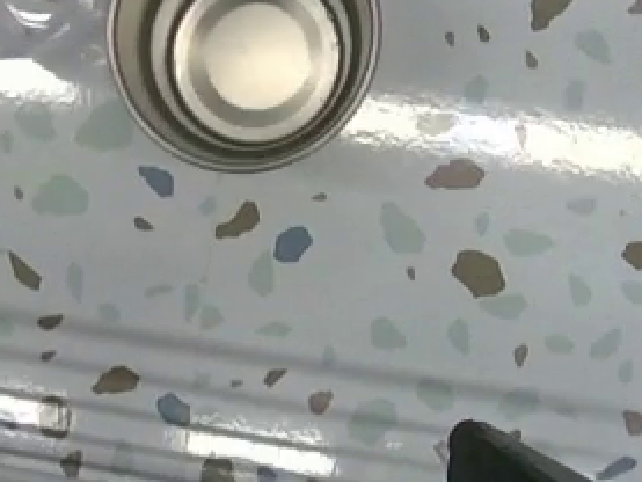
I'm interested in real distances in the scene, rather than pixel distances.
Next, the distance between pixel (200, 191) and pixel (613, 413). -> I'd say 181 mm.
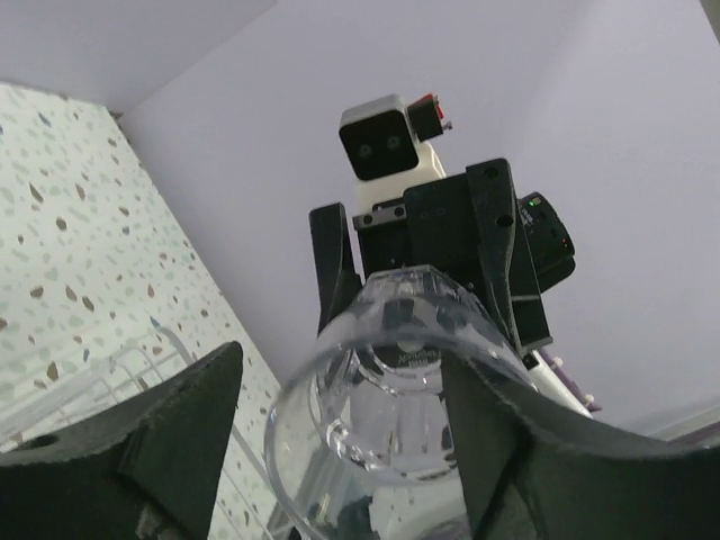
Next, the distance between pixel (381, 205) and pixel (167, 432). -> I'd say 209 mm.
